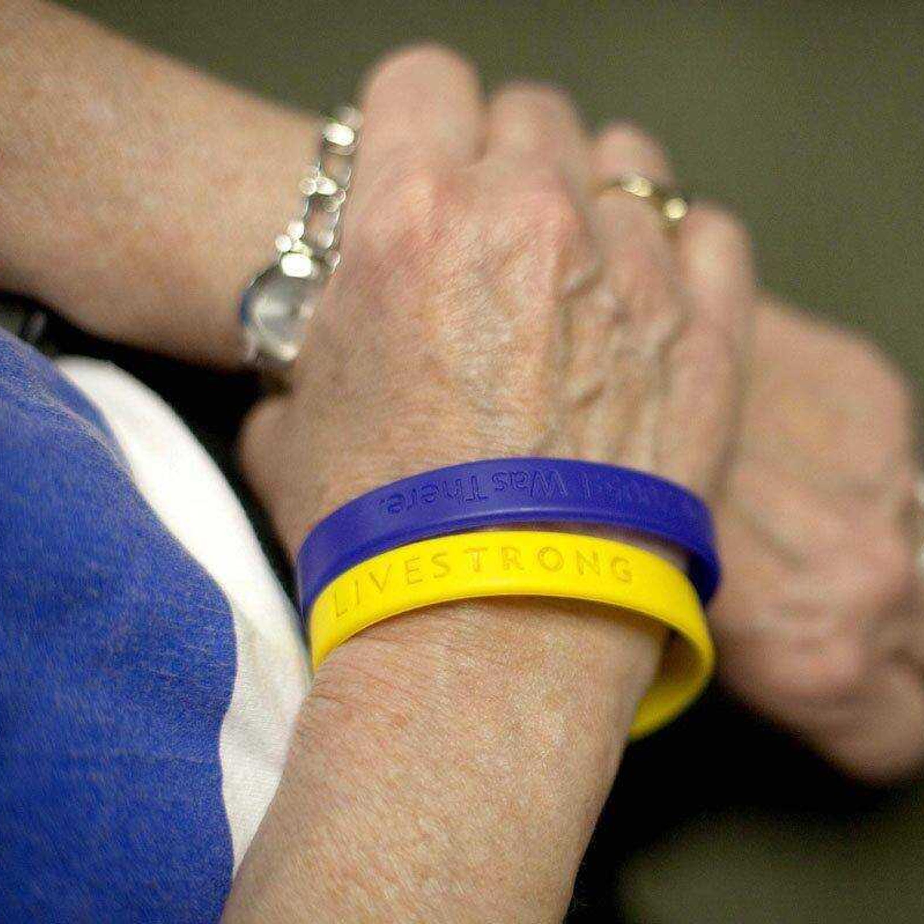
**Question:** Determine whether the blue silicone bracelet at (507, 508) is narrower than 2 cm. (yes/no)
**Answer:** Yes

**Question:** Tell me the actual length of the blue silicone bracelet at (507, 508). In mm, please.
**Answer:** 62 mm

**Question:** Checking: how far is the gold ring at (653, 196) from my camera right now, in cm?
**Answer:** 27.0 cm

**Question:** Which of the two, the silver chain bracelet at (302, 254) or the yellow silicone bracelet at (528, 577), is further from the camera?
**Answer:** The silver chain bracelet

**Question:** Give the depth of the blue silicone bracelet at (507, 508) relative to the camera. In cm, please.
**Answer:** 20.3 cm

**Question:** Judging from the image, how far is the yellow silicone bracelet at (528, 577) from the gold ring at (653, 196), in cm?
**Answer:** 10.2 cm

